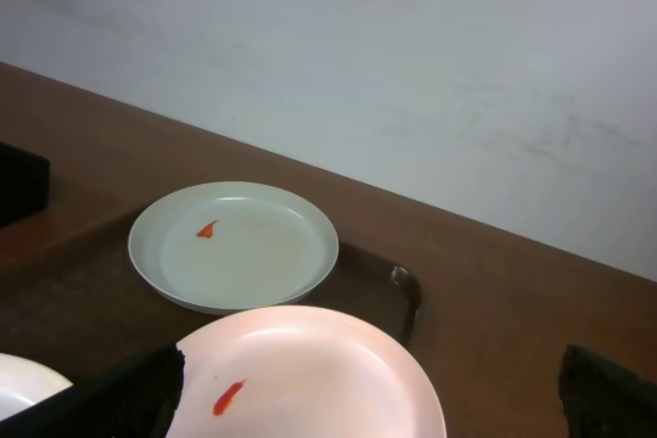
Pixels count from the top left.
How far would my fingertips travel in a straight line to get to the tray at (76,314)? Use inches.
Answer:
The fingertips are 11.6 inches from the tray at (76,314).
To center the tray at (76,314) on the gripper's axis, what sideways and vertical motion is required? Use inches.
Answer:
Aligning the claw with the tray at (76,314) in gripper coordinates takes 8.6 inches to the left and 4.5 inches down.
